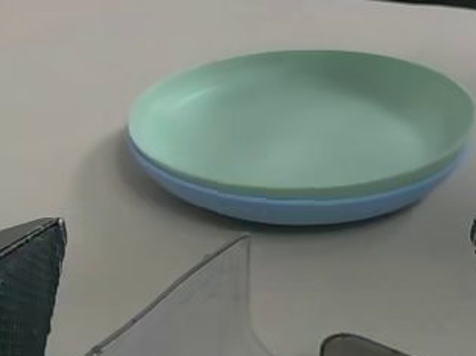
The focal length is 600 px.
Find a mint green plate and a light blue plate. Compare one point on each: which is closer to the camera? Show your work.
Mint green plate: at (283, 122), depth ~ 38.3 cm
Light blue plate: at (280, 212), depth ~ 27.3 cm
Comparison: 27.3 < 38.3
Closer: light blue plate
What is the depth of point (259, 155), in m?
0.347
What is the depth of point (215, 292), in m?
0.201
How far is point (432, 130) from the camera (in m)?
0.344
